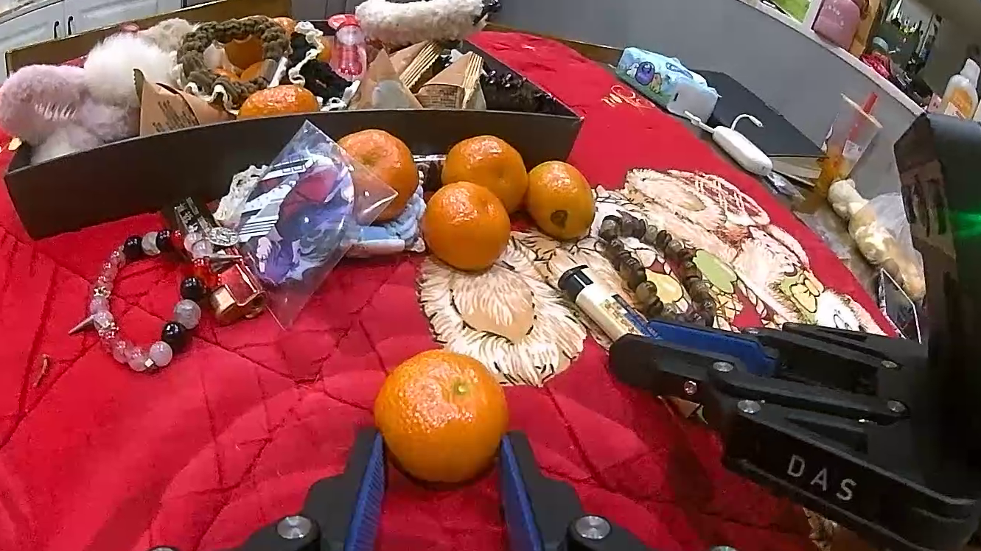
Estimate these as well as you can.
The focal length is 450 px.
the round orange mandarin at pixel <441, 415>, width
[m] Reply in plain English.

The width of the round orange mandarin at pixel <441, 415> is 0.036 meters.

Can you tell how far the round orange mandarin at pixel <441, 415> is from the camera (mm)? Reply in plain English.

Along the camera's viewing axis, the round orange mandarin at pixel <441, 415> is 114 millimeters out.

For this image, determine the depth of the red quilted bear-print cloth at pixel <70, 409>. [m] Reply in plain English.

The distance from the camera to the red quilted bear-print cloth at pixel <70, 409> is 0.109 meters.

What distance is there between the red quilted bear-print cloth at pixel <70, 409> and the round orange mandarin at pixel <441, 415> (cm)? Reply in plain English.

The segment joining the red quilted bear-print cloth at pixel <70, 409> and the round orange mandarin at pixel <441, 415> has a length of 12.1 centimeters.

